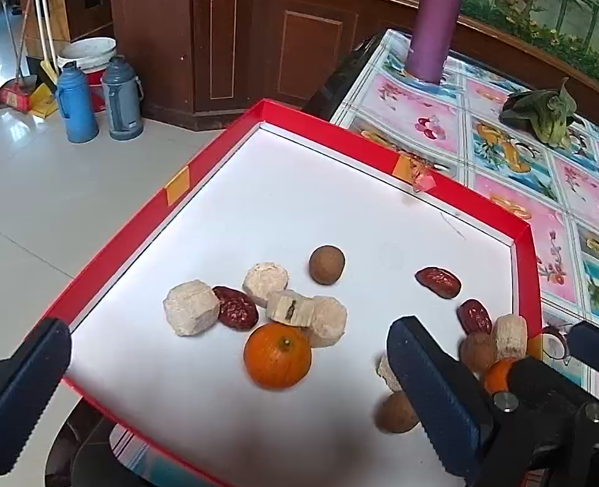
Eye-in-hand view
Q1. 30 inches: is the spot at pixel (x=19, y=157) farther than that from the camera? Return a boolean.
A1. true

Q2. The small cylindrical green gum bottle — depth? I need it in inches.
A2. I can't spot any small cylindrical green gum bottle.

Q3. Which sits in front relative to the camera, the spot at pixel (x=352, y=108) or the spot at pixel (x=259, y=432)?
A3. the spot at pixel (x=259, y=432)

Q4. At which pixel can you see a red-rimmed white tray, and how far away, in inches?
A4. (x=134, y=233), 7.8 inches

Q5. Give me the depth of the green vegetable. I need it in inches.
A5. 17.3 inches

